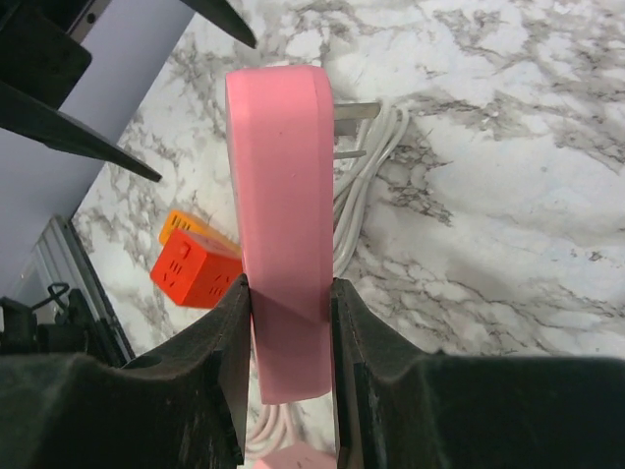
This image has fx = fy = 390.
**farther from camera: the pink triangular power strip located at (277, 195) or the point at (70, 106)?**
the point at (70, 106)

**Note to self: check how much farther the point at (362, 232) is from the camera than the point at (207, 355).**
29.2 centimeters

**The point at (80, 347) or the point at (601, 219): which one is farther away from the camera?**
the point at (80, 347)

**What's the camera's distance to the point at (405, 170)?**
36.2 centimeters

